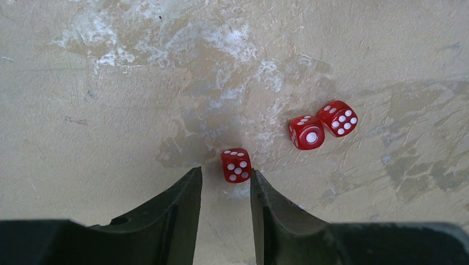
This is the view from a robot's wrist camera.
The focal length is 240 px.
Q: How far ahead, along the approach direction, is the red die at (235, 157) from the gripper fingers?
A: 5 mm or so.
